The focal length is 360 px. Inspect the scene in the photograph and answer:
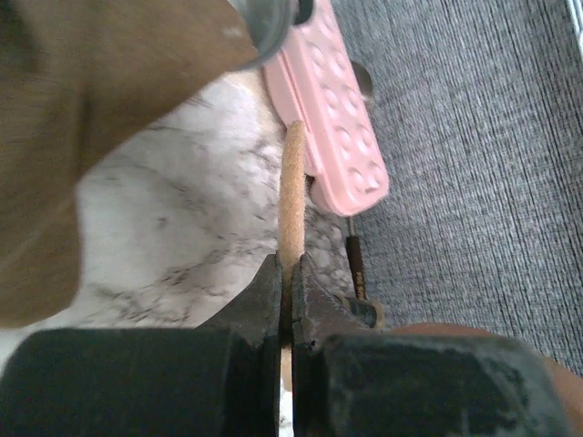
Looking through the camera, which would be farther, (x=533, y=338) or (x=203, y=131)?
(x=533, y=338)

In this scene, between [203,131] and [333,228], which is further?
[333,228]

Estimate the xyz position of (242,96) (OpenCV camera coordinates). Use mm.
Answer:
(-55, -133, 383)

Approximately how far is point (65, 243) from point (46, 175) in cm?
6.6

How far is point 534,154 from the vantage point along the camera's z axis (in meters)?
0.38

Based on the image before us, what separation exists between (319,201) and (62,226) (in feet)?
0.84

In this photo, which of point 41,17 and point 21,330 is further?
point 21,330

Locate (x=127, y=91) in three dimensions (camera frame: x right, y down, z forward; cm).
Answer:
(-9.9, -7.7, 21.2)

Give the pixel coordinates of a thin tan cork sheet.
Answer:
(293,187)

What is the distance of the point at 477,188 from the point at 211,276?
32.6cm

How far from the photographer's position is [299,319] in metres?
0.08

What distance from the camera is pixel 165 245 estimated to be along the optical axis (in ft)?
0.94

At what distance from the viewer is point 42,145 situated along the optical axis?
0.526ft

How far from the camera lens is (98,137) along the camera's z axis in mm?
214

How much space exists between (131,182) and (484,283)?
40.5 cm

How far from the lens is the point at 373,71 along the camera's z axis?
0.50m

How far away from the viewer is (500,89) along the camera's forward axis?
1.310 feet

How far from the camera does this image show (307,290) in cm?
10.0
